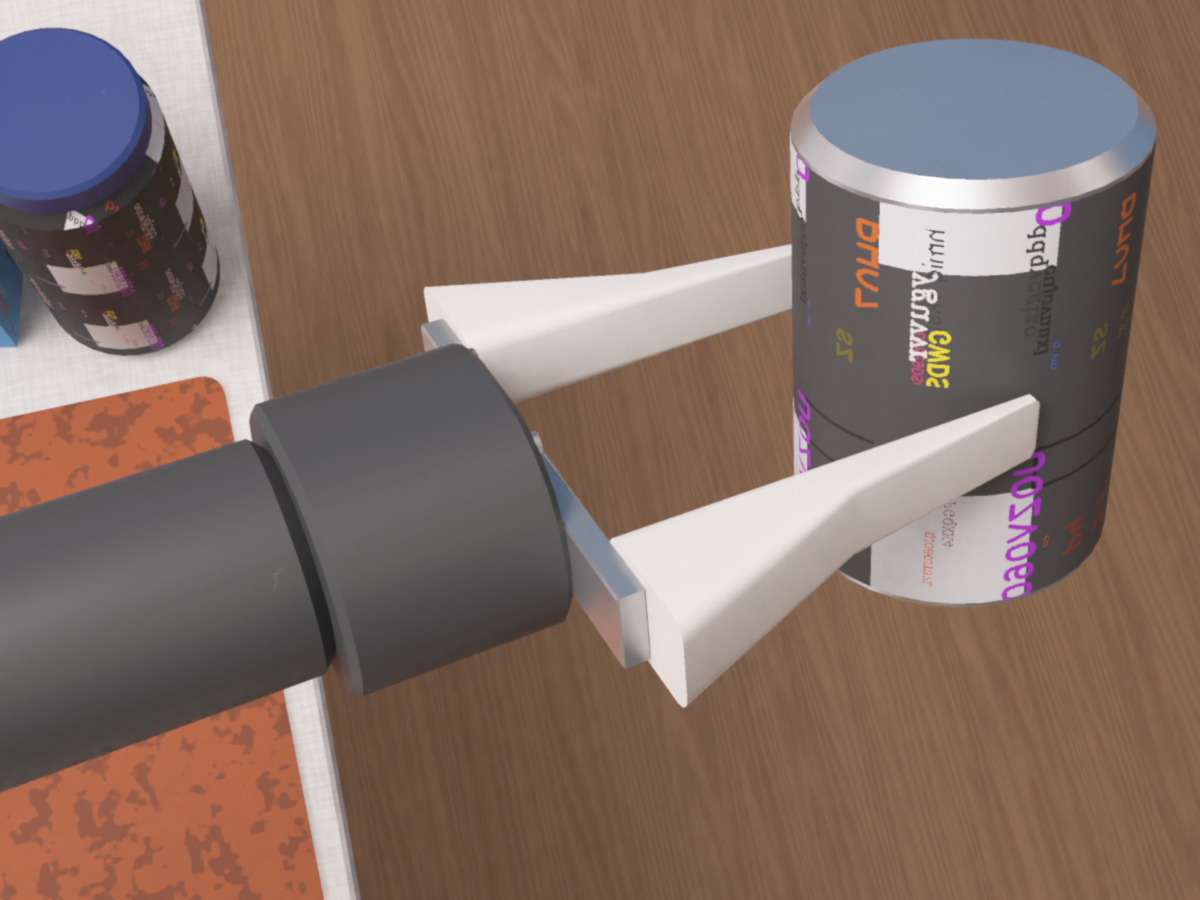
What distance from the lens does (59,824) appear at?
0.653 metres

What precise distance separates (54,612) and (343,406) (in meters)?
0.066

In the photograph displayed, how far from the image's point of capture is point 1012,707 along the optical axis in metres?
1.536

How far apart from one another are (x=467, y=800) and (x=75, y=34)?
1.003 m

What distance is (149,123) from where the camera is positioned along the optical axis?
59.9cm

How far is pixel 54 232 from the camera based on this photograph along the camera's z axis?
597 millimetres

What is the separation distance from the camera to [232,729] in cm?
66.8

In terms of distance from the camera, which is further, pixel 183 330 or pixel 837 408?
pixel 183 330

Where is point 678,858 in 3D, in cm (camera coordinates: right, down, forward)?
(7.1, 36.7, 147.7)

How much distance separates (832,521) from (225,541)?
0.113 metres

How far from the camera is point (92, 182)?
58.2 centimetres

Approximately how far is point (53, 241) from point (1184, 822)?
1.241 metres

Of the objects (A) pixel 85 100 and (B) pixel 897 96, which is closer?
(B) pixel 897 96

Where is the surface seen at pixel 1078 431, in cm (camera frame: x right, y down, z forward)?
(10.2, -0.4, 35.1)

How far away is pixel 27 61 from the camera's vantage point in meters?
0.594

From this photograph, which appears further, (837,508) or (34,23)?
(34,23)

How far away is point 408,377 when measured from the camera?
0.326m
